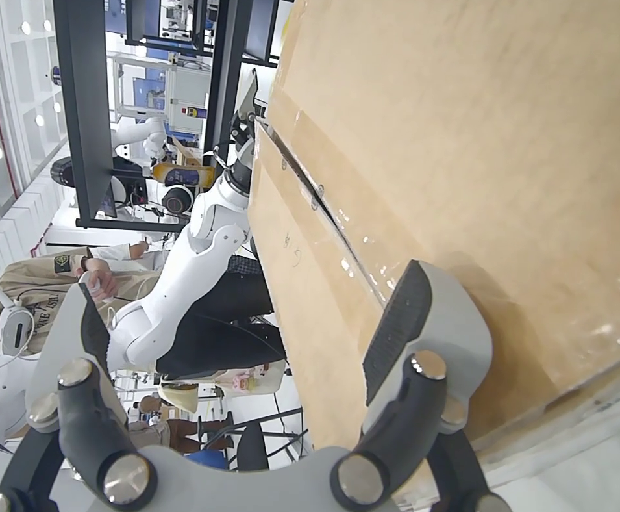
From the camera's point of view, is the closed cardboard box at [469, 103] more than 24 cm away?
no

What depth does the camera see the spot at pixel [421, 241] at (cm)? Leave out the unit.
12.2

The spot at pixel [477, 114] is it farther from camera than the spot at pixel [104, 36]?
no

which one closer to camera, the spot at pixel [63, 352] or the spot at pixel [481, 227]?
spot at pixel [63, 352]

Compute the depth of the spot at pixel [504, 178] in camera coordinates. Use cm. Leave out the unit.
10.5

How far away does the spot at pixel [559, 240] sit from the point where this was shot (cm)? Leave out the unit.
9.6

